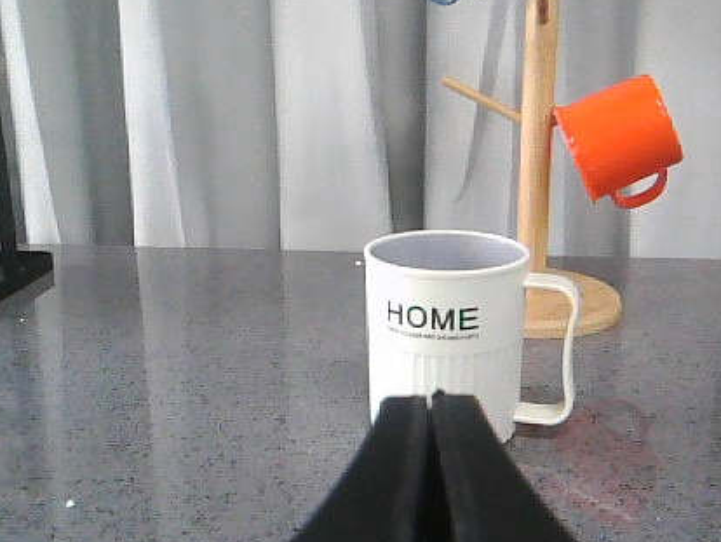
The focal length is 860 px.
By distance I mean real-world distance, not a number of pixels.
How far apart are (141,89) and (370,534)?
73.4 centimetres

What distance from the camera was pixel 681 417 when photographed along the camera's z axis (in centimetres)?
45.6

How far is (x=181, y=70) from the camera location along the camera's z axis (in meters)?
0.761

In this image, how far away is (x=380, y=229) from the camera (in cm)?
78.1

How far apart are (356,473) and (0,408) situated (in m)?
0.443

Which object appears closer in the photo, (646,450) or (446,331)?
(446,331)

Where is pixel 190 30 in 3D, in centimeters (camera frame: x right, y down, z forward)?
(-14.7, -21.0, 76.0)

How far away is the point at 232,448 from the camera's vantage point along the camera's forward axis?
43.7cm

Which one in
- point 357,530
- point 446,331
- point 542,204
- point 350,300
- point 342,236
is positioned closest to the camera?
point 357,530

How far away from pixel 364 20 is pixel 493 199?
19.0 centimetres

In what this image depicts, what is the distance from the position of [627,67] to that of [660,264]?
171mm

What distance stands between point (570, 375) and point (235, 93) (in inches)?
18.95

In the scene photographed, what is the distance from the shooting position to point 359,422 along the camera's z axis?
461 mm

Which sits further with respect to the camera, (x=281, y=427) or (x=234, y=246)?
(x=234, y=246)

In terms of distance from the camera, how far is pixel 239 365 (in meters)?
0.539

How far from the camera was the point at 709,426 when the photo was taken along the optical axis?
44.6 cm

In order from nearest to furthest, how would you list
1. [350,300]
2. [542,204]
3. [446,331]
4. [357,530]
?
[357,530] < [446,331] < [542,204] < [350,300]

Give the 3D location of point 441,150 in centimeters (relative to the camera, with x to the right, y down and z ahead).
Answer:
(7.1, -10.6, 75.0)

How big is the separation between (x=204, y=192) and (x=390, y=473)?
741mm

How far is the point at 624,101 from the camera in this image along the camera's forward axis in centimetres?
56.2

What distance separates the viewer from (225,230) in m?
0.828

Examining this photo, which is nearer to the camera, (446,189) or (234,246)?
(446,189)

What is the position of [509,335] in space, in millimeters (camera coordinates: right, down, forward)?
(71, 31, 407)
